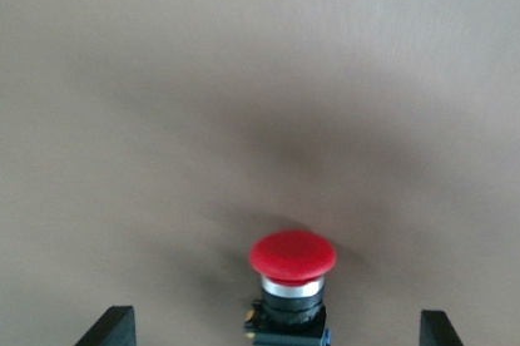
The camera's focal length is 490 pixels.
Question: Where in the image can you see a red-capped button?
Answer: (292, 319)

